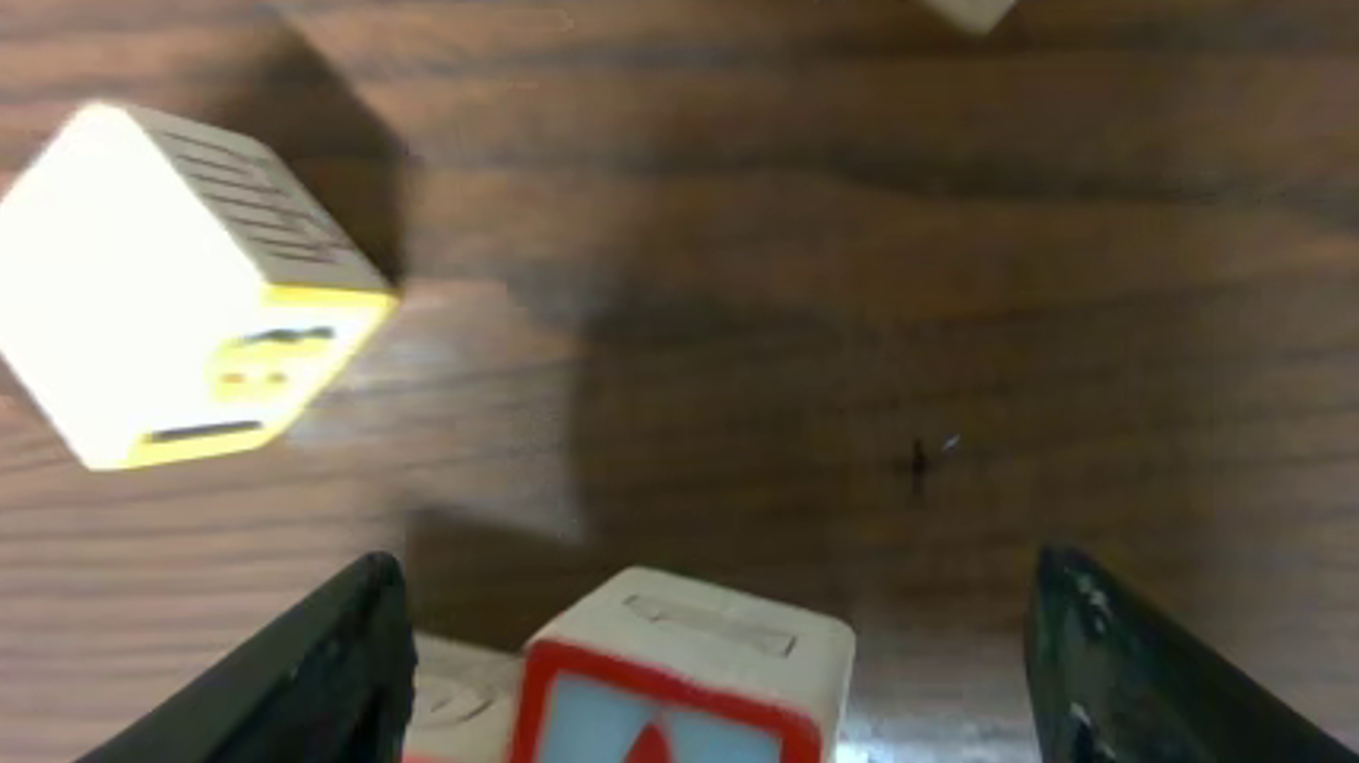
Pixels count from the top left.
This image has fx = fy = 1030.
Suppose the dragonfly-marked cube at pixel column 172, row 296 gets towed away from the red-edged block at pixel column 685, row 685. Which side of the dragonfly-marked cube at pixel column 172, row 296 is at the front, right or left?
Left.
If this image were projected onto a thin screen and watched from behind the screen, would the red-edged block at pixel column 685, row 685 appear to the right or left of the dragonfly-marked cube at pixel column 172, row 296?
Left.
Suppose the image is mirrored top-to-bottom; is the red-edged block at pixel column 685, row 685 then positioned lower in it than the dragonfly-marked cube at pixel column 172, row 296?
No.
